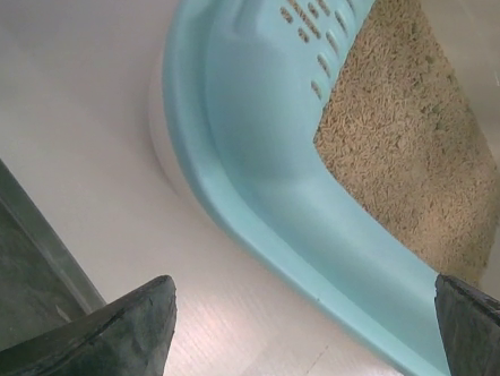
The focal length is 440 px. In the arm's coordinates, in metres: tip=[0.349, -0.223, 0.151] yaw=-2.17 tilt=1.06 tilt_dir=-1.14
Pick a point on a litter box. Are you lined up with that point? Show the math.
Litter box: at (251, 61)
Where the gripper would land if it went straight down: (141, 259)
Offset right in the picture ~ 0.010 m
Offset up in the picture ~ 0.089 m
Picture right, in the arm's axes = (cos(yaw), sin(yaw)) = (cos(-2.17), sin(-2.17)) = (-0.564, -0.826)
Picture up, in the arm's axes = (-sin(yaw), cos(yaw)) = (0.826, -0.564)
Move = offset right * picture right + offset up * picture up = 0.010 * (-0.564, -0.826) + 0.089 * (0.826, -0.564) = (0.068, -0.058) m
Goal = tip + move = (0.349, -0.223) + (0.068, -0.058) = (0.417, -0.281) m
Length of the move = sqrt(0.068**2 + (-0.058)**2) = 0.089 m
Lined up (within 0.02 m)? 0.089 >= 0.02, so no
